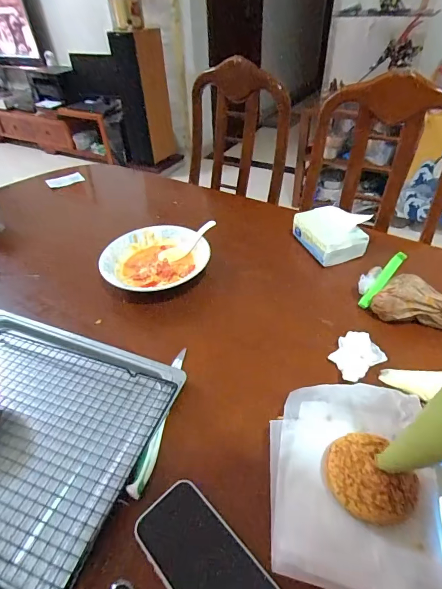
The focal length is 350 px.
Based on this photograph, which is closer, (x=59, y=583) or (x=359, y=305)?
(x=59, y=583)

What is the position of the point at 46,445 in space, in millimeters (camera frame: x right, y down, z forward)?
(-209, 182, 423)

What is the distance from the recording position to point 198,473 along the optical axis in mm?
412

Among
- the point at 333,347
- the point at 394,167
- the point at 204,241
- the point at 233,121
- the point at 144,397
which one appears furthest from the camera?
the point at 233,121

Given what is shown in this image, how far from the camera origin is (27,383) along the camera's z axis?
1.604 ft

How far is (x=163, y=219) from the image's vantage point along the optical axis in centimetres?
83.4

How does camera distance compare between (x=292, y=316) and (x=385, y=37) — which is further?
(x=385, y=37)

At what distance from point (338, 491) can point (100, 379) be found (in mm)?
331

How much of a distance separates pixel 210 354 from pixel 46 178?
861mm

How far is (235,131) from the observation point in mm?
1163

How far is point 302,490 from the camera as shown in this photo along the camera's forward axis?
0.354 meters

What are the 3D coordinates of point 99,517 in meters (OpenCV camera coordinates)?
(-0.125, 0.229, 0.362)

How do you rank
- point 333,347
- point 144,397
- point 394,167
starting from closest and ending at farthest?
point 144,397
point 333,347
point 394,167

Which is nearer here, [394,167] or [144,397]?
[144,397]

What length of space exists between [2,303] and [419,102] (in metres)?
0.947

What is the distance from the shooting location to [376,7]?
1619 mm

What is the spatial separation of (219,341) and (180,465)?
0.677 ft

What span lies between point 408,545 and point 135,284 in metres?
0.510

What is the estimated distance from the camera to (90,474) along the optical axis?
1.294ft

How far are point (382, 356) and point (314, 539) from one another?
271mm

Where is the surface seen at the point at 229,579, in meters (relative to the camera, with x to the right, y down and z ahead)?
(0.008, 0.267, 0.331)

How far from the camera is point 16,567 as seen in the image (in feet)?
1.111

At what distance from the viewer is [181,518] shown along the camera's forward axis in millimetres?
366
